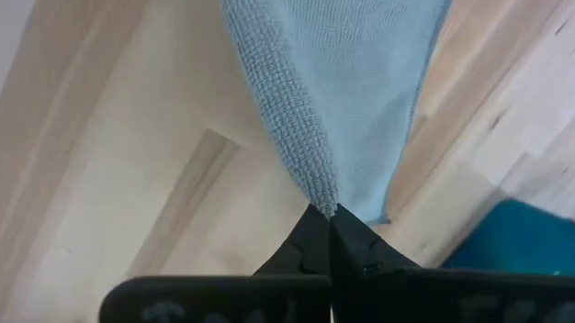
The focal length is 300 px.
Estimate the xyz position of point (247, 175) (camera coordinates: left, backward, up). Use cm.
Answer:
(2.5, -19.1, -0.9)

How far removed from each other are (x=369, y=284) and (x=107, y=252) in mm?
185

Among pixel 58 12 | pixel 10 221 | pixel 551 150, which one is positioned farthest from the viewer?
pixel 551 150

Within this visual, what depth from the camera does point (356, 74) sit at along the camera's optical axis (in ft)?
0.604

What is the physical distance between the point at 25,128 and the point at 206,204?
0.326ft

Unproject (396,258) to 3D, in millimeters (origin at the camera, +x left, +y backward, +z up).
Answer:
(-24, -65, -22)

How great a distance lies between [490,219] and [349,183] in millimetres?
159

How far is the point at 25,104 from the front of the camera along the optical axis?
14.4cm

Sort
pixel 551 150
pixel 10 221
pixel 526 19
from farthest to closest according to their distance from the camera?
pixel 551 150, pixel 526 19, pixel 10 221

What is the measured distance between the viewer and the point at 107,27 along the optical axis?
0.461ft

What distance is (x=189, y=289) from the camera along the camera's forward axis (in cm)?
3.5

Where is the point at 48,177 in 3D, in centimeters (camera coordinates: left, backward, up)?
(12.8, -16.0, -0.9)

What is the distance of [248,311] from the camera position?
3.6 cm

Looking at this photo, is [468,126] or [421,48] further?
[468,126]

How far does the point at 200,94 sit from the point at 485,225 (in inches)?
10.66

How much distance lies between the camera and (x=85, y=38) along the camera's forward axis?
0.459 feet

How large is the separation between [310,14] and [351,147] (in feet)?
0.283

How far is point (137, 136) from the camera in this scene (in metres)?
0.164

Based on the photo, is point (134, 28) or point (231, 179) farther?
point (231, 179)

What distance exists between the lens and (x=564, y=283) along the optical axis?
0.113 feet

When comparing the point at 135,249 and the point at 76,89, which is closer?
the point at 76,89

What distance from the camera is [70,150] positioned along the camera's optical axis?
0.516ft

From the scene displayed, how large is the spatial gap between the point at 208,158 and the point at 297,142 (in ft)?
0.292
